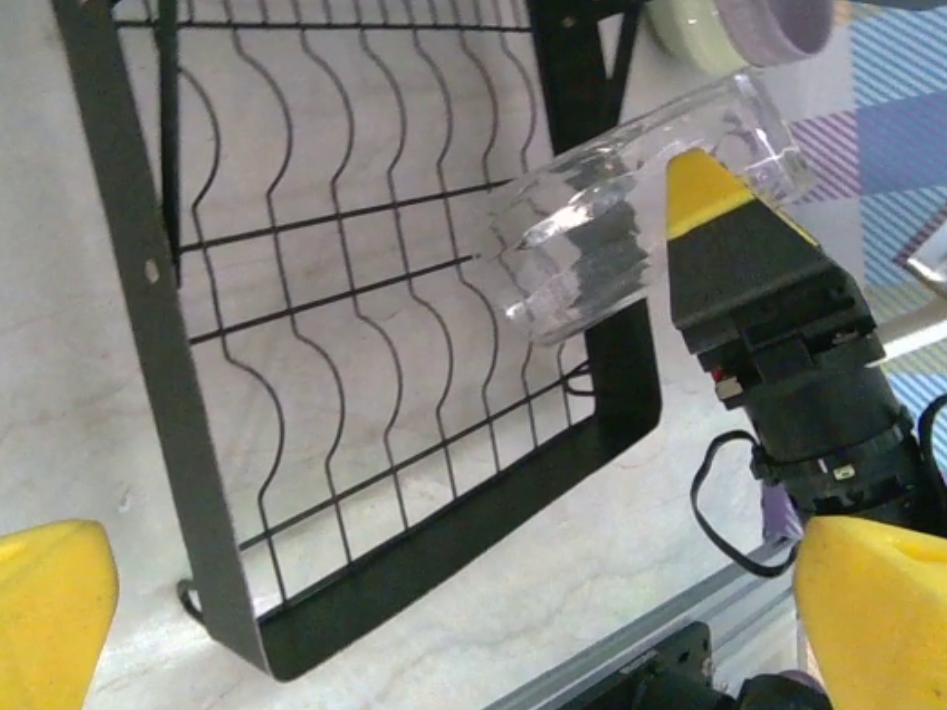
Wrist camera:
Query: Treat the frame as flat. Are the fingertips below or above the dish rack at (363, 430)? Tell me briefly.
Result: In the frame, the fingertips are below the dish rack at (363, 430).
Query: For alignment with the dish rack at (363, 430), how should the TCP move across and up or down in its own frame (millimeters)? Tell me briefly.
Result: Move 44 mm to the left and 156 mm down.
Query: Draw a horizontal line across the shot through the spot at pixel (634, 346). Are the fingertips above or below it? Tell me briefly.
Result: In the shot, the fingertips are below the spot at pixel (634, 346).
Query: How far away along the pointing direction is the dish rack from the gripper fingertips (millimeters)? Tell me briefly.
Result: That'd be 232 mm.
